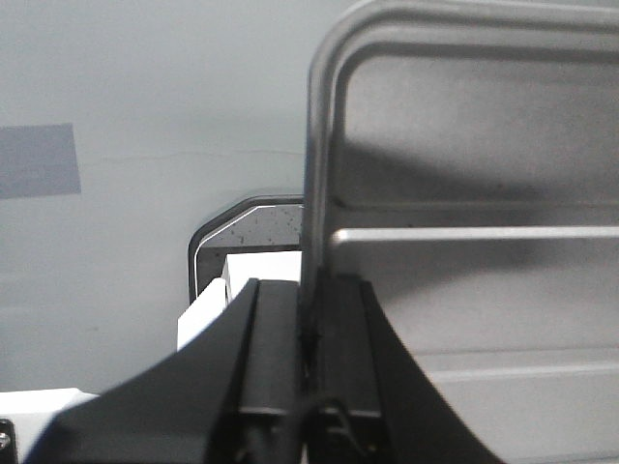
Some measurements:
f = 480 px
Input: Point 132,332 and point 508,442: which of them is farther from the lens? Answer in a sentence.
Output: Point 132,332 is further.
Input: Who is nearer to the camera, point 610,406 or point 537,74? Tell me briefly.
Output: Should be point 537,74.
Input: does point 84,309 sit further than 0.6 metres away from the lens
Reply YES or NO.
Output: YES.
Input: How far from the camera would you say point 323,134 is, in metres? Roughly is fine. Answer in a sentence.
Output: It's 0.12 metres away.
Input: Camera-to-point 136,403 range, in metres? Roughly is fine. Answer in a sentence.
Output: It's roughly 0.07 metres from the lens.
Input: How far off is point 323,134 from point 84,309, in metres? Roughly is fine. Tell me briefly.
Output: Around 1.01 metres, point to point.
